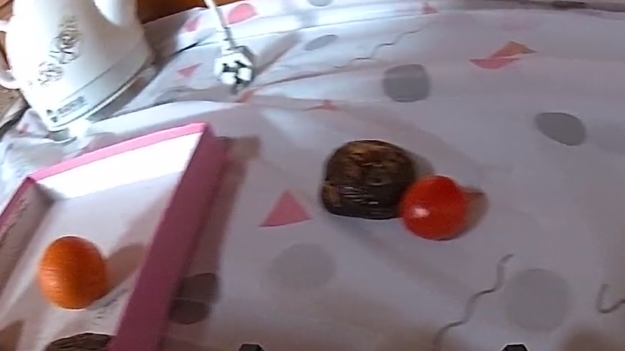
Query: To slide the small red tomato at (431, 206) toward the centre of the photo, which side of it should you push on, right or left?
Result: right
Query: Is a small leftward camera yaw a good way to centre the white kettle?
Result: yes
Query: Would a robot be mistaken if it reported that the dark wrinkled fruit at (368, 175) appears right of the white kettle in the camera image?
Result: no
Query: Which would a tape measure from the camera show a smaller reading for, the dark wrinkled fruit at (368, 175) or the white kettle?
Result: the dark wrinkled fruit
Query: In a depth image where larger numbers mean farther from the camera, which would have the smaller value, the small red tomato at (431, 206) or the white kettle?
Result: the small red tomato
